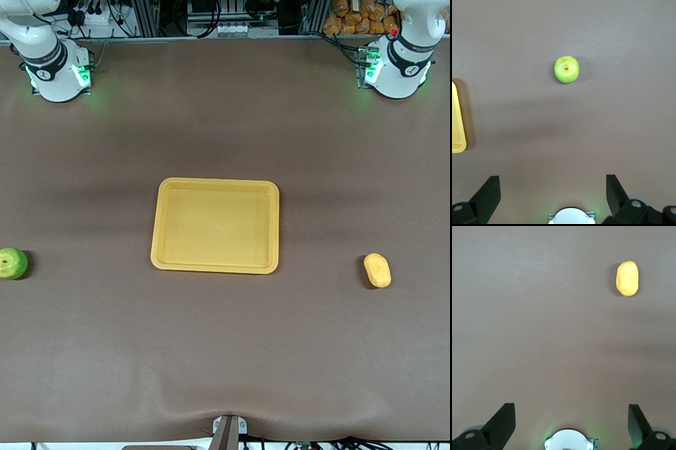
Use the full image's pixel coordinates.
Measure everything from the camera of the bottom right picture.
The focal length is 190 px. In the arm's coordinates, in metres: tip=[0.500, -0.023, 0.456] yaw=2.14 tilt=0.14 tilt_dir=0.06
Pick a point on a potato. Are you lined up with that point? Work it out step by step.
Potato: at (628, 278)
Spot straight below the gripper: (590, 333)
Gap right in the image ≈ 0.104 m
Gap up in the image ≈ 0.157 m
Image right, in the arm's axes = (cos(yaw), sin(yaw)) = (cos(2.14), sin(2.14)) = (-0.539, 0.842)
Image up, in the arm's axes = (-sin(yaw), cos(yaw)) = (-0.842, -0.539)
Move = gap right × image right + gap up × image up = 0.104 × (-0.539, 0.842) + 0.157 × (-0.842, -0.539) = (-0.188, 0.003) m
New position = tip + move = (0.500, -0.023) + (-0.188, 0.003) = (0.312, -0.020) m
Length of the move = √((-0.188)² + 0.003²) = 0.188 m
Lined up (within 0.02 m)? 0.188 ≥ 0.02, so no
